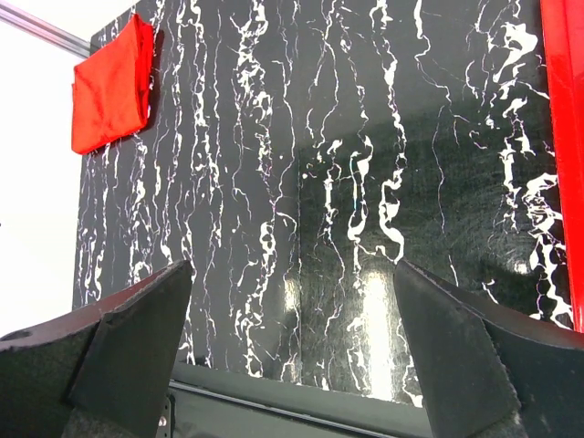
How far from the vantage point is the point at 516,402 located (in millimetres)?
69

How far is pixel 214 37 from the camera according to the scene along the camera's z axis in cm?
58.8

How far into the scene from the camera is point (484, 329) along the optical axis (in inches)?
3.16

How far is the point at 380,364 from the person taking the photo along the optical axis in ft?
1.241

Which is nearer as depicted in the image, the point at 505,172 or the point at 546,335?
the point at 546,335

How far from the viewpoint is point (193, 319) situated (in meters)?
0.545

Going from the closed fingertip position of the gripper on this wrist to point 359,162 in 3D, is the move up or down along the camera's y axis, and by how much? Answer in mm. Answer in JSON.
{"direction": "up", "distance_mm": 89}

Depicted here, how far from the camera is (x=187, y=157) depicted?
0.594 meters

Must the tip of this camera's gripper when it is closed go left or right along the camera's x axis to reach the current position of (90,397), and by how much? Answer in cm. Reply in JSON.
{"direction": "left", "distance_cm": 4.3}

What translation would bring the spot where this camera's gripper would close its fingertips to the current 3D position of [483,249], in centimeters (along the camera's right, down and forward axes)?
(17.9, 0.6, 18.6)

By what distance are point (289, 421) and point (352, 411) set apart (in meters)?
0.087

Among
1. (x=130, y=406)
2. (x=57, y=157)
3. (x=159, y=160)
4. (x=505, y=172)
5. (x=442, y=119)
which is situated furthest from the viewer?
(x=57, y=157)

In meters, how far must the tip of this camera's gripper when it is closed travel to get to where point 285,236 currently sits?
0.315

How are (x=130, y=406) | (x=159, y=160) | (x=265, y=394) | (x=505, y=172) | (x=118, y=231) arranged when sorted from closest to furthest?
1. (x=130, y=406)
2. (x=505, y=172)
3. (x=265, y=394)
4. (x=159, y=160)
5. (x=118, y=231)

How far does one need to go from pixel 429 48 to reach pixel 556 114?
0.147 metres

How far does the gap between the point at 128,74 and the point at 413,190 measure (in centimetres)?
59.6

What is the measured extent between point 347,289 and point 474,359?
0.327 meters

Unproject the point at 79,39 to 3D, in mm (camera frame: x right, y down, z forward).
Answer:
(-517, -439, 847)

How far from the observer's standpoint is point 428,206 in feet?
1.205

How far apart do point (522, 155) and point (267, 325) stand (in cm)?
34.3

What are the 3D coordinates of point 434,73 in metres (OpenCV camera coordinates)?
(0.148, -0.159, 0.378)

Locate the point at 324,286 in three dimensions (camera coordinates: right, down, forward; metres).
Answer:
(0.034, 0.075, 0.426)

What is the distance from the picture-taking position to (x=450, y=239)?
0.352 m

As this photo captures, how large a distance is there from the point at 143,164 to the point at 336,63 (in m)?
0.407

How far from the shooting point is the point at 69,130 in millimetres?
821

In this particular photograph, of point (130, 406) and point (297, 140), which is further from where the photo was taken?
point (297, 140)

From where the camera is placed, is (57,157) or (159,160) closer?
(159,160)
